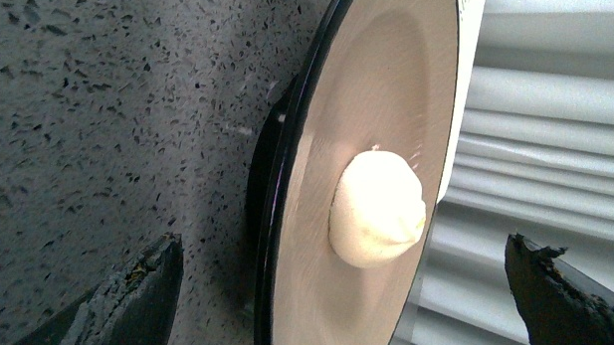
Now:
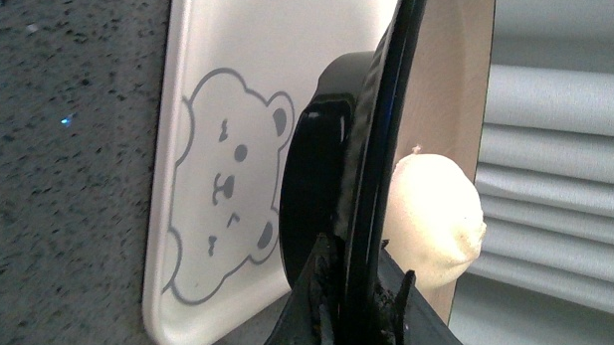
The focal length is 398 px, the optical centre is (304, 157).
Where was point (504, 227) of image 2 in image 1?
[540, 185]
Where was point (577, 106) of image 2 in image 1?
[594, 105]
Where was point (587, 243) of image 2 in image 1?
[597, 195]
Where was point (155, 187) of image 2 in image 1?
hidden
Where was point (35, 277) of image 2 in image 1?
hidden
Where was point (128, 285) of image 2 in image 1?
hidden
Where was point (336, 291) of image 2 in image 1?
on the gripper
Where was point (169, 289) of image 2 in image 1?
hidden
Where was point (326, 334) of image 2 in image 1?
on the gripper
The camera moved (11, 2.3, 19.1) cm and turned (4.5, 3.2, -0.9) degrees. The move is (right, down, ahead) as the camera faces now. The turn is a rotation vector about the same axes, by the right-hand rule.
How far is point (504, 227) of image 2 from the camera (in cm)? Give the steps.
In image 1: (540, 185)
Lens distortion: small
With the camera's turn undone = (540, 185) rotated by (-4.5, -3.2, 0.9) degrees = (512, 219)
Disparity in x = 512 - 504 = 8 px, too small to triangulate
Estimated depth ≈ 37.5 cm
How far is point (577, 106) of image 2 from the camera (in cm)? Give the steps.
In image 1: (594, 105)
Lens distortion: small
With the camera's turn undone = (594, 105) rotated by (-4.5, -3.2, 0.9) degrees = (560, 142)
Disparity in y = 142 - 106 = 36 px
Pixels from centre = 142 - 157 = -15 px
Depth = (focal length × move down - pixels from centre × move ahead) / disparity = (398 × 2.3 - (-15) × 19.1) / 36 = (915.4 - (-286.5)) / 36 = 1201.9 / 36 = 33.4 cm
